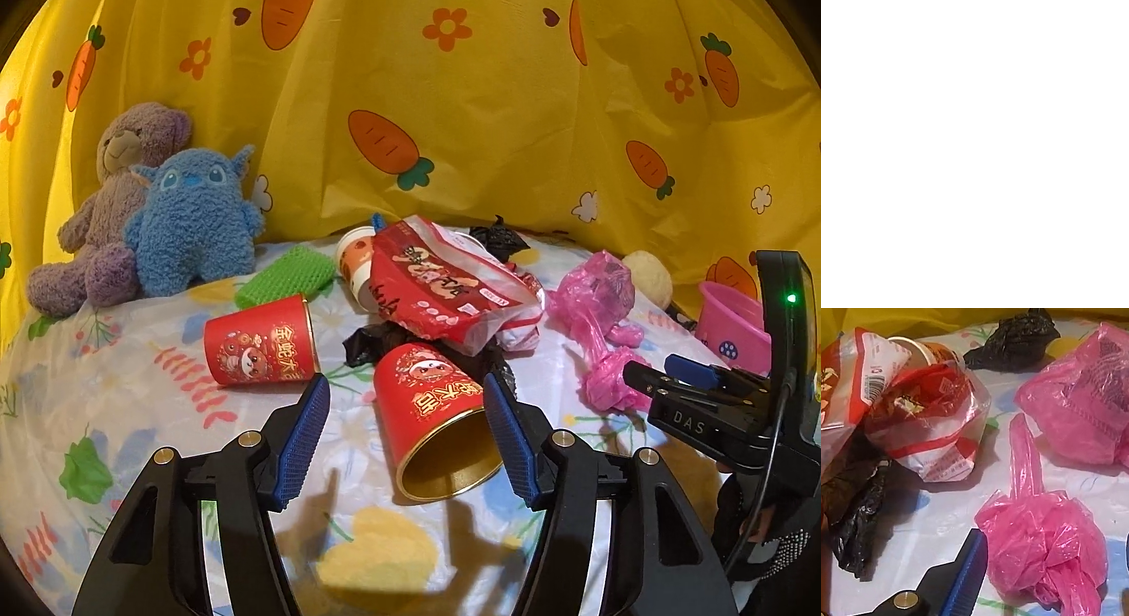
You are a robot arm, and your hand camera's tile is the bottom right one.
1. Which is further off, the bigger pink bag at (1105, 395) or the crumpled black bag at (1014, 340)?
the crumpled black bag
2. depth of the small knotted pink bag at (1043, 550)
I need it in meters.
about 0.134 m
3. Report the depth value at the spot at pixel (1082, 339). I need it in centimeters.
about 37.5 cm
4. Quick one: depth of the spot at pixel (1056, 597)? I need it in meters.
about 0.138 m
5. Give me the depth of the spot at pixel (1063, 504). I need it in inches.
about 5.6 in
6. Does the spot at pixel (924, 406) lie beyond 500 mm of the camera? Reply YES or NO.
NO
